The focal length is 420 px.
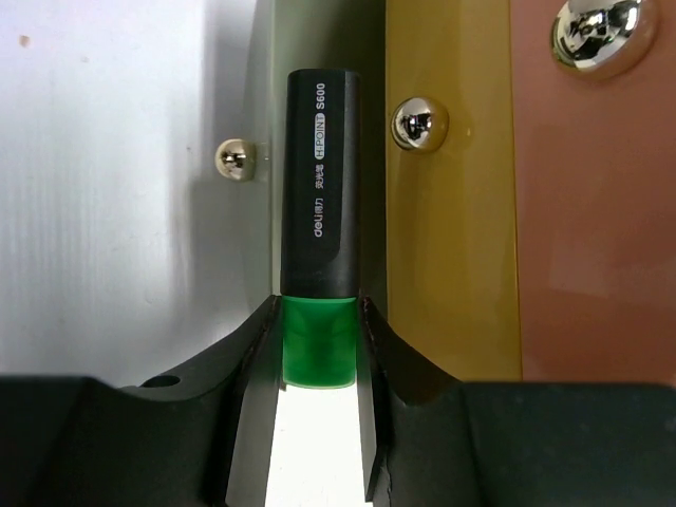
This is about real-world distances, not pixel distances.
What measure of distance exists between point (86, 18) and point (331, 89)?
19.6 cm

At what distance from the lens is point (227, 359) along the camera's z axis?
0.088 meters

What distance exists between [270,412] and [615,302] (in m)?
0.092

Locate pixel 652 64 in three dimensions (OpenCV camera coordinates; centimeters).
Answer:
(7.4, -4.6, 9.7)

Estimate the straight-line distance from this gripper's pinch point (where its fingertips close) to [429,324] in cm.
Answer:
5.0

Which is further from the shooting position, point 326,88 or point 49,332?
point 49,332

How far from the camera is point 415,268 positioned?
0.180 meters

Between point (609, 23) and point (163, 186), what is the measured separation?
0.766 feet

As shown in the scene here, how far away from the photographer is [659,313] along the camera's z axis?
9.4cm

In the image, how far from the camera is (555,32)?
0.349ft

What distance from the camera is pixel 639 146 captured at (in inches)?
3.87

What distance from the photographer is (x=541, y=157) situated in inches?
4.82

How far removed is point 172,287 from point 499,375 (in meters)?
0.195

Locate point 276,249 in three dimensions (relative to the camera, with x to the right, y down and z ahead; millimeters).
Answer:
(-26, -4, 171)

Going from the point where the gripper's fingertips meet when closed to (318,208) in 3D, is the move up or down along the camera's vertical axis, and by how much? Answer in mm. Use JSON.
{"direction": "up", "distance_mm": 34}

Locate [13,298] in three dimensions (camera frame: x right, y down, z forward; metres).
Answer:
(-0.175, 0.021, 0.220)

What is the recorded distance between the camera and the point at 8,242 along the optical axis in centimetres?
22.1

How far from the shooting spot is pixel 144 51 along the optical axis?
254mm

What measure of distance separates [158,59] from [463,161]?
0.689ft

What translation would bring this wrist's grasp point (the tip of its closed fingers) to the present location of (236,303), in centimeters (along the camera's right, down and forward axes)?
(-6.0, 1.2, 11.8)

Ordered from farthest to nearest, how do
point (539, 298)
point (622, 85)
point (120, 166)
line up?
point (120, 166) → point (539, 298) → point (622, 85)

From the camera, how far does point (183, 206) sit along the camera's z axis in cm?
25.8

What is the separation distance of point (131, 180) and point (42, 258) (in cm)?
6.5

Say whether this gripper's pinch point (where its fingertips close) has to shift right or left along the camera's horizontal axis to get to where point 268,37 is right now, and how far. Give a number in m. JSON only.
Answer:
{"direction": "left", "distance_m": 0.027}

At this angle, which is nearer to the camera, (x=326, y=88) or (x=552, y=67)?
(x=552, y=67)

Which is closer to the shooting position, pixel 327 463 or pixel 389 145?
pixel 389 145

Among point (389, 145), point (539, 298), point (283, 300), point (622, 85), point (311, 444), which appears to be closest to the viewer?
point (622, 85)
